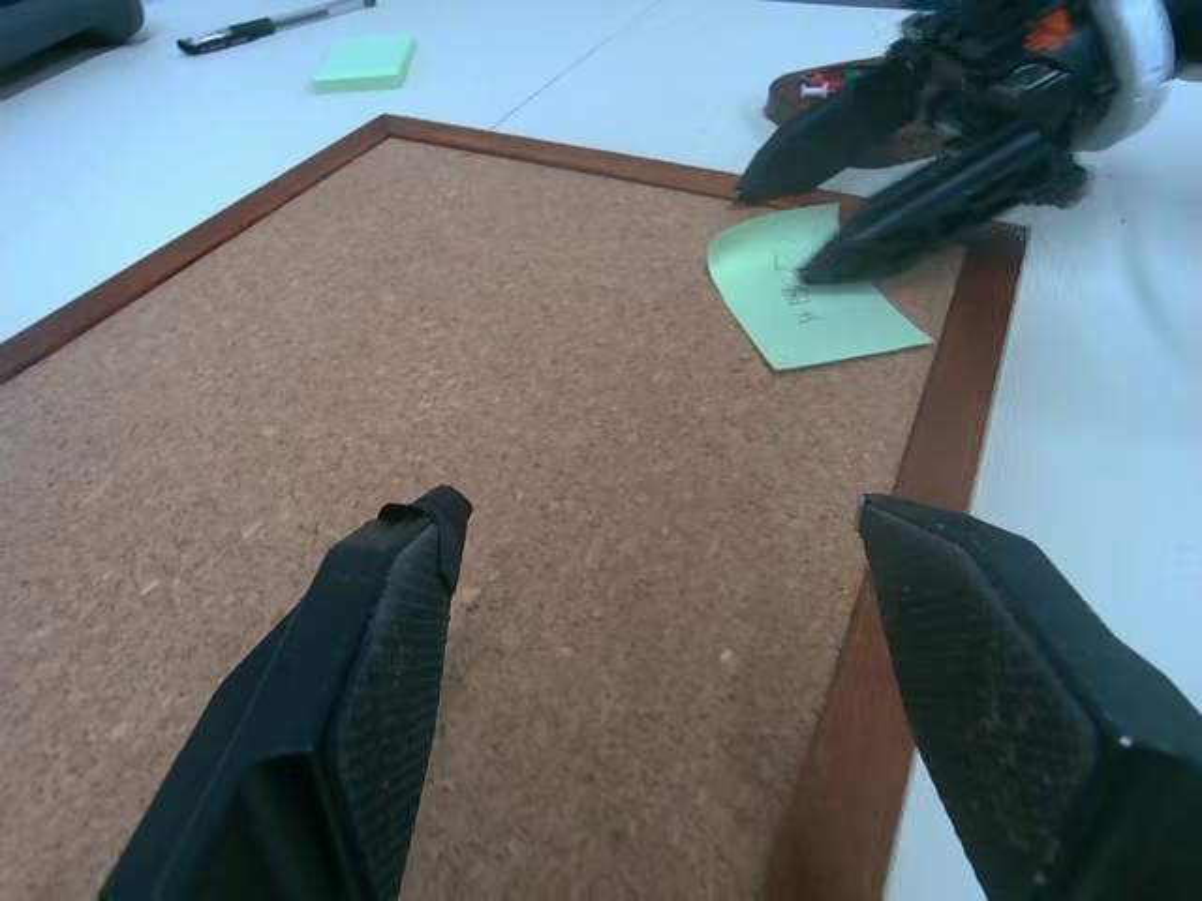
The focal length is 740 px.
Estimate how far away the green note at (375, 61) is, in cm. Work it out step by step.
Physical size ≈ 5.3 cm
Endpoints: (322, 65), (409, 59)
Size in the image = √((409 − 322)² + (65 − 59)²) = 87 px
Distance = focal length × physical size / size in the image = 740 × 5.3 / 87 = 45.1 cm
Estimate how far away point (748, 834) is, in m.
0.129
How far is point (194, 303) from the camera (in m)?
0.256
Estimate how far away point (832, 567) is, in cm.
16.7
